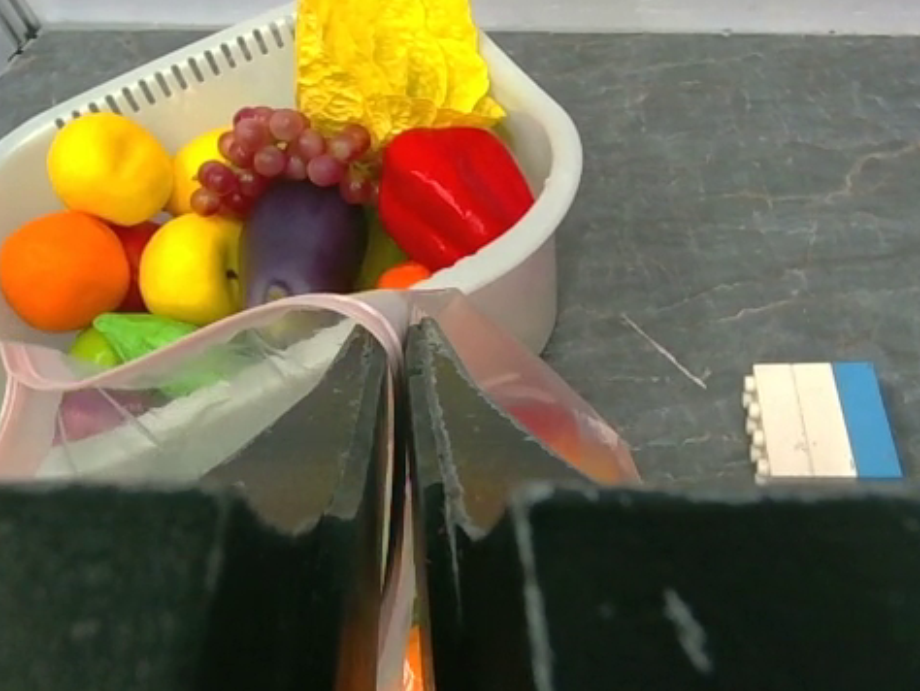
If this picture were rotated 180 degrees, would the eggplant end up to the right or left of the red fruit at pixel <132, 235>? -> left
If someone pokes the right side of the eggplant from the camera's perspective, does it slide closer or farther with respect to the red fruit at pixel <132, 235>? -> closer
